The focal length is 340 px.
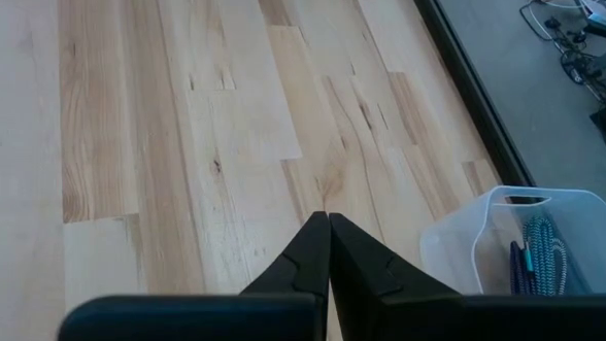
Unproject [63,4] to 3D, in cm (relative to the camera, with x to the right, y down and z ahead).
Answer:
(-19.5, -13.5, 26.6)

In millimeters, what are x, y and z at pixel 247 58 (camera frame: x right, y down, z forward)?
(-52, -105, 312)

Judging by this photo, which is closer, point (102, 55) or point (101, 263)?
point (101, 263)

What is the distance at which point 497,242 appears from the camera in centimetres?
32.7

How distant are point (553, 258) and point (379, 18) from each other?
1.026 ft

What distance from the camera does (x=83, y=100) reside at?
24.1cm

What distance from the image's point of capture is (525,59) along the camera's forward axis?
2297 mm

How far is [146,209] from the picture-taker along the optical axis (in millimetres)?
227

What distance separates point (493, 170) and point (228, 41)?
0.310m

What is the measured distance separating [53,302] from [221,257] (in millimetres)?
98

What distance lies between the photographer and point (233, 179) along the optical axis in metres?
0.259

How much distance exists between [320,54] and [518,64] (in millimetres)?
2442

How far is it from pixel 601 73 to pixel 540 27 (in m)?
0.541

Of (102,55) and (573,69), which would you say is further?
(573,69)

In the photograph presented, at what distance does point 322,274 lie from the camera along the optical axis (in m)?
0.066

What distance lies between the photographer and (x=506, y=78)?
2125mm

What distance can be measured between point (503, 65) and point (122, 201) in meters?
2.510

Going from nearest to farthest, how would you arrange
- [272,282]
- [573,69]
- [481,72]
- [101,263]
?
[272,282]
[101,263]
[481,72]
[573,69]

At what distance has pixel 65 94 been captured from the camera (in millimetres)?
238

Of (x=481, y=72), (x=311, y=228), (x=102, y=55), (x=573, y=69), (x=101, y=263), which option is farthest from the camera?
(x=573, y=69)

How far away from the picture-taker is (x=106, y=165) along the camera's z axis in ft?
0.752

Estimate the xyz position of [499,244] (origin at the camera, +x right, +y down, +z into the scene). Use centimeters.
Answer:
(19.0, 7.2, 32.7)

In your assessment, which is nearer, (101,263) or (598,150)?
(101,263)
